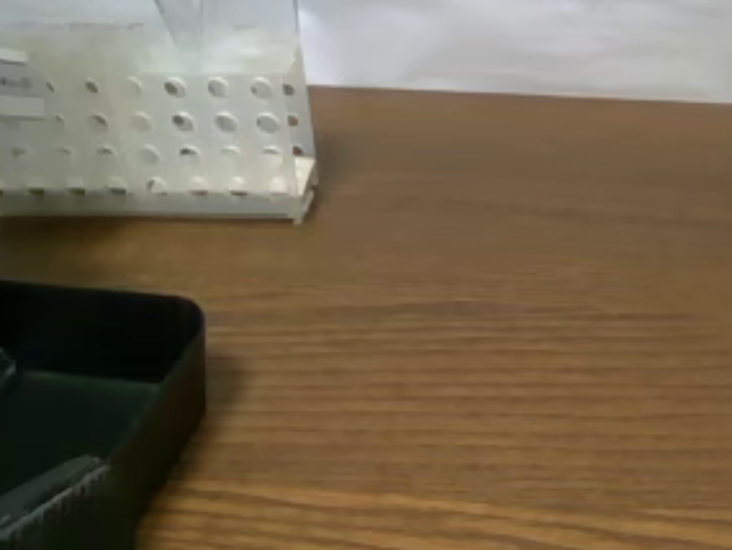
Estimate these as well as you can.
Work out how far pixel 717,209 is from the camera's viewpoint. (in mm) about 462 mm
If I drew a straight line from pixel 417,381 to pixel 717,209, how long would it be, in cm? about 22.0 cm
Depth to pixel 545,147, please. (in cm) about 53.9 cm
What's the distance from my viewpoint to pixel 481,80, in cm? about 62.0 cm
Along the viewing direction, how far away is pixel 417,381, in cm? about 36.8 cm
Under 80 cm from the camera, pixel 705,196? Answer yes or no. yes
